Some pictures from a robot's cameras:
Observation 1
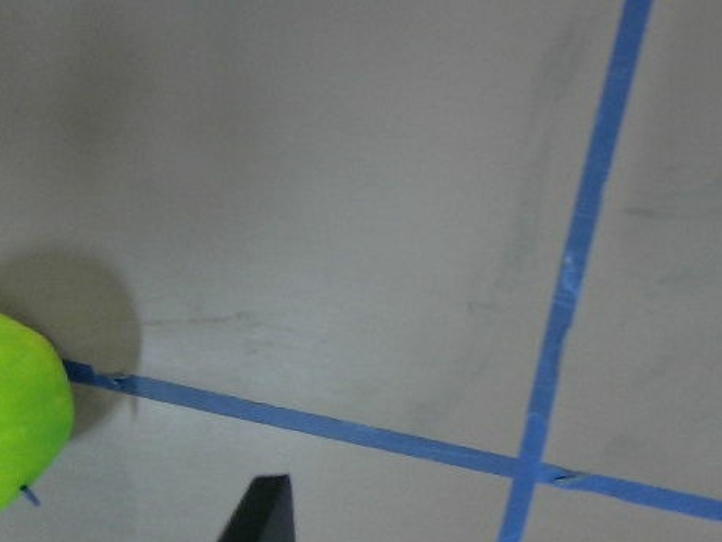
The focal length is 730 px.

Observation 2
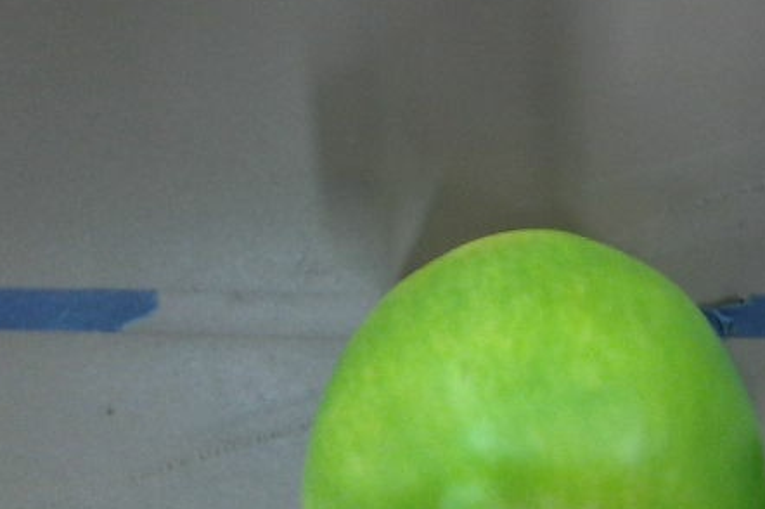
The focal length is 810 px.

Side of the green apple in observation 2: right.
